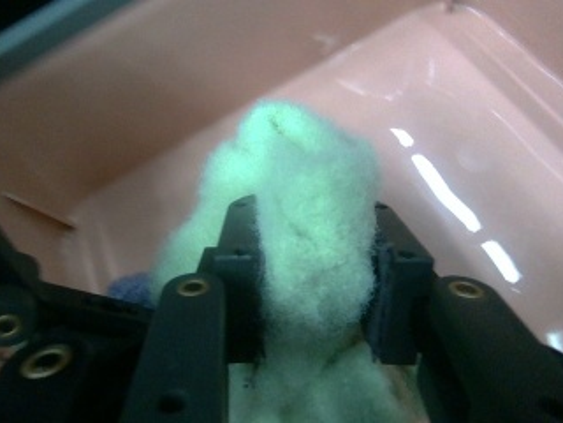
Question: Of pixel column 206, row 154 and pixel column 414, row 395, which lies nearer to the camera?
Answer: Pixel column 414, row 395

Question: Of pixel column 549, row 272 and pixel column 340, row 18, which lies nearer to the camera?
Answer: Pixel column 549, row 272

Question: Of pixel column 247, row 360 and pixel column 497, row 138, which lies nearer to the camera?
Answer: Pixel column 247, row 360

